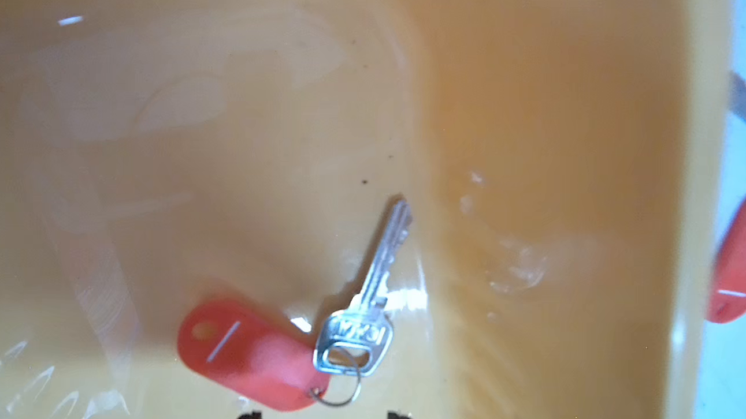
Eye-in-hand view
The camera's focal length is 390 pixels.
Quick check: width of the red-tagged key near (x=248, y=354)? 0.023m
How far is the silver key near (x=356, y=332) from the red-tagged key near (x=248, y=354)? 0.033m
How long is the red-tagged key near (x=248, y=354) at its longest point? 0.049m
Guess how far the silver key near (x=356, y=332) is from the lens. 0.121m
